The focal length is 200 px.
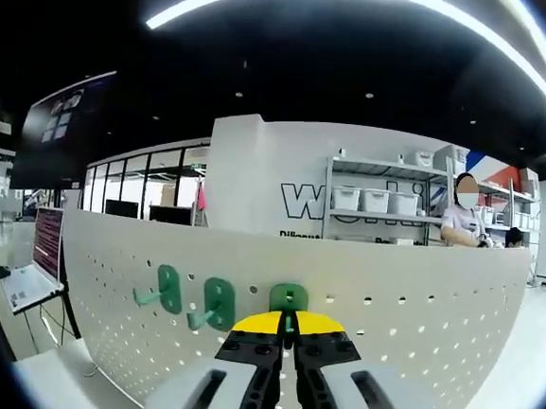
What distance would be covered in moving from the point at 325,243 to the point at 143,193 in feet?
15.550

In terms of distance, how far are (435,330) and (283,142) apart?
2832 millimetres

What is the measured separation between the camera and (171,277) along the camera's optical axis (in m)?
0.142

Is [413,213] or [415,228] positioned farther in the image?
[415,228]

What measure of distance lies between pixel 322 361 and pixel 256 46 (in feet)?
7.306

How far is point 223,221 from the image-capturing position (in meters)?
2.620

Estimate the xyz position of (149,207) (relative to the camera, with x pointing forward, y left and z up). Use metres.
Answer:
(3.378, 2.401, -0.027)

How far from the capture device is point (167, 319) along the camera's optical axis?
14.2 cm

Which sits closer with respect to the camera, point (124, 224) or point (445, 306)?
point (445, 306)

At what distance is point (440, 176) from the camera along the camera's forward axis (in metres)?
1.849

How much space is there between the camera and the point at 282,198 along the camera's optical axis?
8.752ft

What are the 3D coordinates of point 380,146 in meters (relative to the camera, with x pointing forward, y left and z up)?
(2.454, -1.504, 0.848)

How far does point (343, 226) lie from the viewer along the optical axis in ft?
7.784

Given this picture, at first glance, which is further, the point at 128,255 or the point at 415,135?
the point at 415,135

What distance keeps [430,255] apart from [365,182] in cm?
266.3

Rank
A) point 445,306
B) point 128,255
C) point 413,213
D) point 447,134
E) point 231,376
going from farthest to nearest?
point 447,134
point 413,213
point 128,255
point 445,306
point 231,376

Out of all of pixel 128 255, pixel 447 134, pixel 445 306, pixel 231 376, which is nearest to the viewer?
pixel 231 376

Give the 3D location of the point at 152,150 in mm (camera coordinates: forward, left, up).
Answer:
(3901, 2772, 1287)

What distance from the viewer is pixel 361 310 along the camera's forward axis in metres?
0.109

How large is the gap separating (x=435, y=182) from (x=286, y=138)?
2.280 metres

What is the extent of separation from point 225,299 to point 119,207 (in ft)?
9.351

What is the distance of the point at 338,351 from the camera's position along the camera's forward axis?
0.061 metres

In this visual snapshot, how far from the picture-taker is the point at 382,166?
2017 mm
